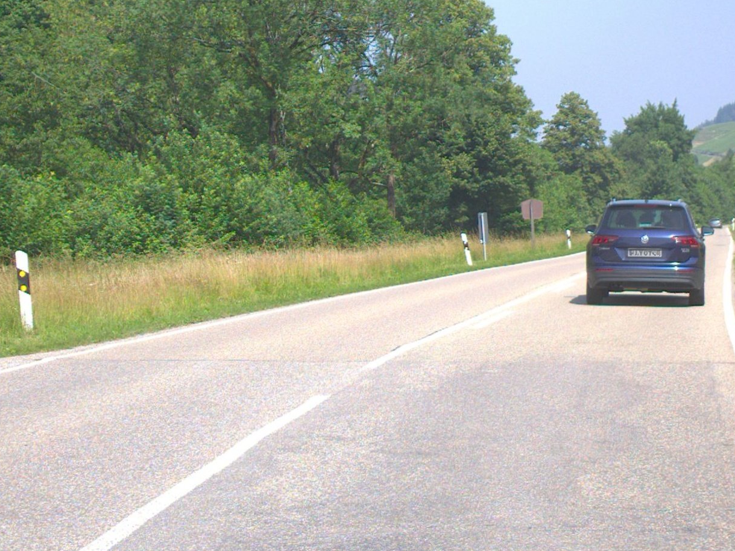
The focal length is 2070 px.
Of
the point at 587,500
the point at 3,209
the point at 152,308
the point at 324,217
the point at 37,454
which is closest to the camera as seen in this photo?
the point at 587,500

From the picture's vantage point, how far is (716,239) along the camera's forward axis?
31.4 m

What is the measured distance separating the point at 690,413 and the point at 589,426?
4.09 ft

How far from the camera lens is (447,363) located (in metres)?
20.8

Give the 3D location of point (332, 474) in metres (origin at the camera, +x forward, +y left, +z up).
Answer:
(12.42, 0.21, -1.19)

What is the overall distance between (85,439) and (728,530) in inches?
218

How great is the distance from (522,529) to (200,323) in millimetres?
17727

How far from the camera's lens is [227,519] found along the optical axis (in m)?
10.6

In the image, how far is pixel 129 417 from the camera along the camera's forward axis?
51.8 feet

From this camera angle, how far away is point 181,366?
67.5 feet

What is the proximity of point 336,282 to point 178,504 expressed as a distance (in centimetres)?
2979

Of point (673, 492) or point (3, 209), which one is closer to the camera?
point (673, 492)

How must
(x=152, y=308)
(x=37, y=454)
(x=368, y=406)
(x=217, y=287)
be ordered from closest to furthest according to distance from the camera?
(x=37, y=454) → (x=368, y=406) → (x=152, y=308) → (x=217, y=287)

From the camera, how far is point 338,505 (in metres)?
11.3

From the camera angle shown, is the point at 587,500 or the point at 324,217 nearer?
the point at 587,500

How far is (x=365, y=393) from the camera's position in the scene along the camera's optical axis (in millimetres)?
17715

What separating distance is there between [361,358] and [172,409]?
531 centimetres

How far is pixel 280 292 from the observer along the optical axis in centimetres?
3622

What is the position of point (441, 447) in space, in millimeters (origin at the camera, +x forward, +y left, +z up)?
(13976, -496, -1149)

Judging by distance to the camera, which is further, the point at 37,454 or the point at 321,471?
the point at 37,454

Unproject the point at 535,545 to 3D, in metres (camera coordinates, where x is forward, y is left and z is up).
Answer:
(9.74, -0.79, -1.26)

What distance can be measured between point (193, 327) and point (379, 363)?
638 centimetres

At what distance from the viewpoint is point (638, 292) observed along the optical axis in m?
30.9
